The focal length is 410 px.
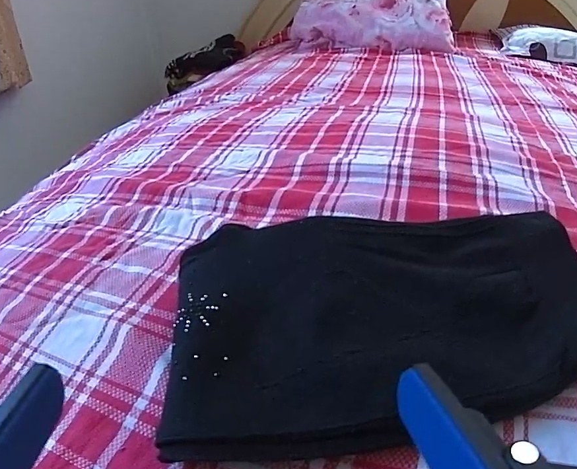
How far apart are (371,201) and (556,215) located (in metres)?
0.21

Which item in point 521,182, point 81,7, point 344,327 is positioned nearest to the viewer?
point 344,327

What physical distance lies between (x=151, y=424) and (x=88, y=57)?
5.584ft

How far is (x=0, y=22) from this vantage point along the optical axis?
909 mm

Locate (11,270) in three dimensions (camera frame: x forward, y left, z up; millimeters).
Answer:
(335, 275, -34)

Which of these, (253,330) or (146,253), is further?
(146,253)

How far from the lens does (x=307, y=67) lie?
101.0 centimetres

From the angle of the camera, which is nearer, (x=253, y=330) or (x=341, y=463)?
(x=341, y=463)

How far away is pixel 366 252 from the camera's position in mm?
267

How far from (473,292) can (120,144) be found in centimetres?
60.6

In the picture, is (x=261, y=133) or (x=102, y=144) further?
(x=102, y=144)

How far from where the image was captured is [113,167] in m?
0.55

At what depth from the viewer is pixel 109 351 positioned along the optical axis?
0.26 meters

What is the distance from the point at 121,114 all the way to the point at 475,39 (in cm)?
157.0

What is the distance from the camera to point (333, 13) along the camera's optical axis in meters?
1.21

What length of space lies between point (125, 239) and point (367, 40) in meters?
1.10

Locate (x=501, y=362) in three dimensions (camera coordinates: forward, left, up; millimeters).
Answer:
(199, -124, -70)

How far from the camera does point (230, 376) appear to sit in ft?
0.68

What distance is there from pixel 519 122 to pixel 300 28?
3.023 feet

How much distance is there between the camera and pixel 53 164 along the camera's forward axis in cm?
136.7

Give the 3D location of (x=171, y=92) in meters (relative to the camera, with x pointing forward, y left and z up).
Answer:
(1.622, 0.491, 0.619)

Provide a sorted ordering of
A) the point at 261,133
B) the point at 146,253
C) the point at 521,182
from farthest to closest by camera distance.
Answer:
the point at 261,133 → the point at 521,182 → the point at 146,253

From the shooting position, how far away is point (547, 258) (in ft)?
0.80
